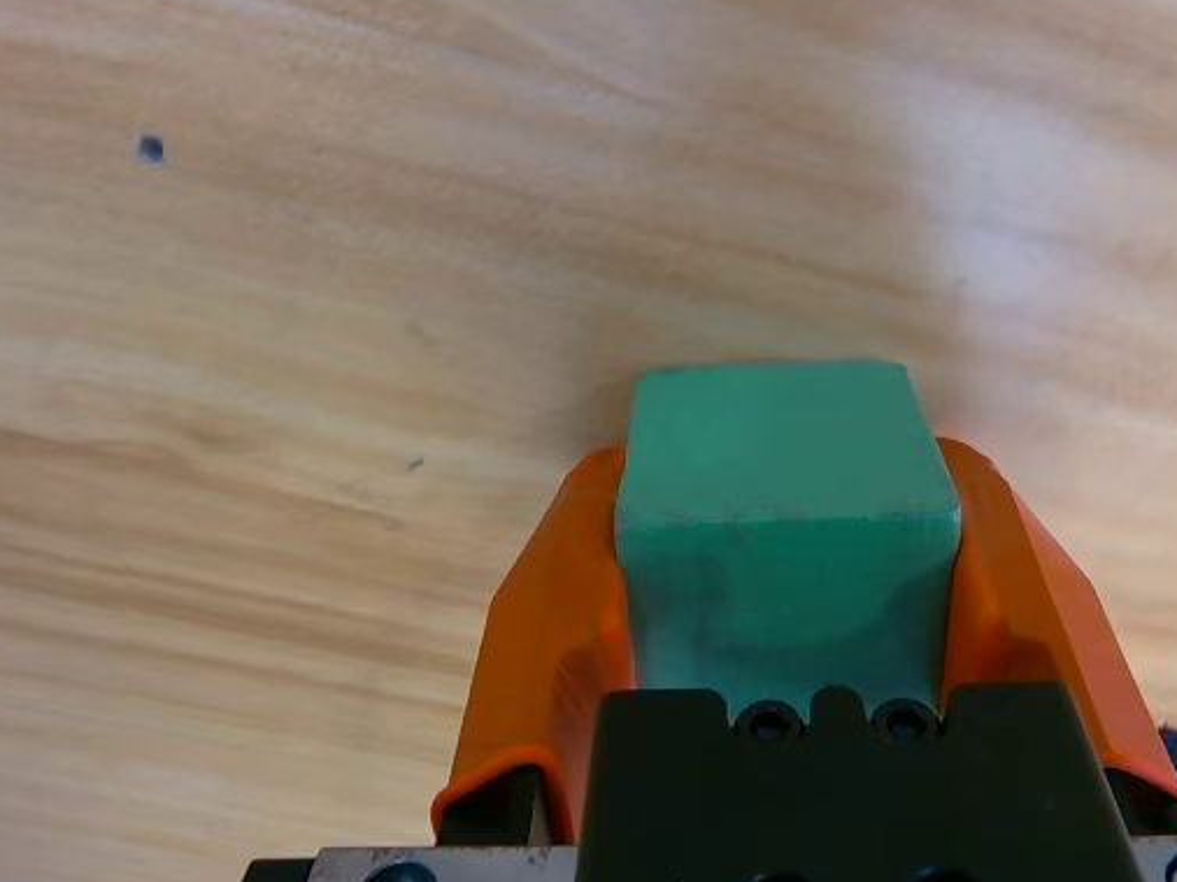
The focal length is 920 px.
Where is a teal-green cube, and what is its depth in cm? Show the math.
Position in the image: (792, 499)
Edge pixels: (617, 542), (959, 532)
Span in pixels = √((959 - 617)² + (542 - 532)²) = 342 px
Physical span ≈ 4.1 cm
Depth = focal length × physical span / span in pixels = 920 × 4.1 / 342 = 11.0 cm
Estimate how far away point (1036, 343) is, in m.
0.139
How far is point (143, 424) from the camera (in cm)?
14.9
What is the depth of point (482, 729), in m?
0.091
